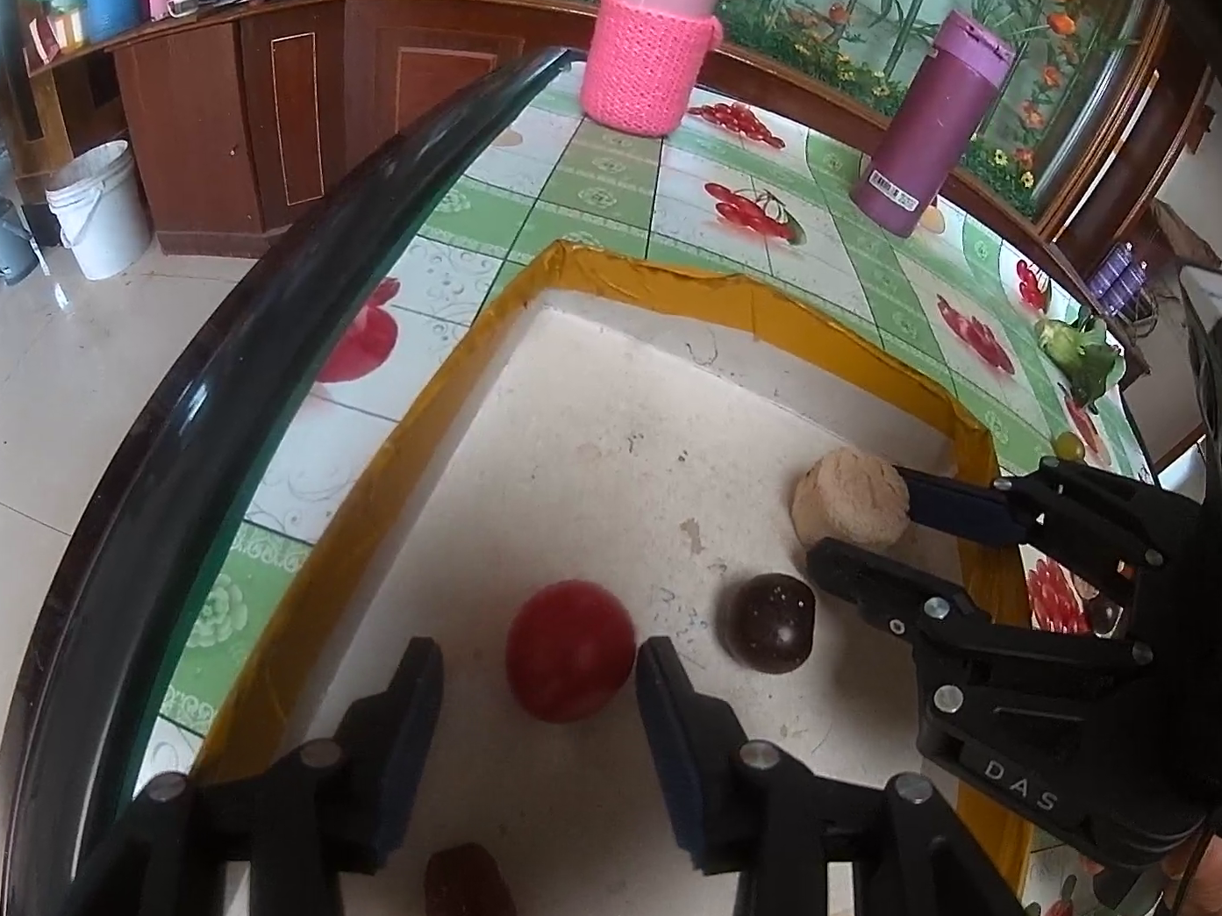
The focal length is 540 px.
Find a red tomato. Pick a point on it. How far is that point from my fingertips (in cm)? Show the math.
Where the fingertips would meet: at (536, 652), depth ≈ 13.1 cm
Red tomato: at (571, 646), depth ≈ 11.2 cm
Ahead = object depth − fingertip depth = 11.2 − 13.1 = -1.9 cm
Right of the fingertips ≈ 0.8 cm
Down from the fingertips ≈ -0.6 cm
Straight-line distance = √(ahead² + right² + down²) = √((-1.9)² + 0.8² + (-0.6)²) = 2.1 cm
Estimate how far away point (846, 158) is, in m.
0.363
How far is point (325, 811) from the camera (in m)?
0.066
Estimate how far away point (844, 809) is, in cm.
6.6
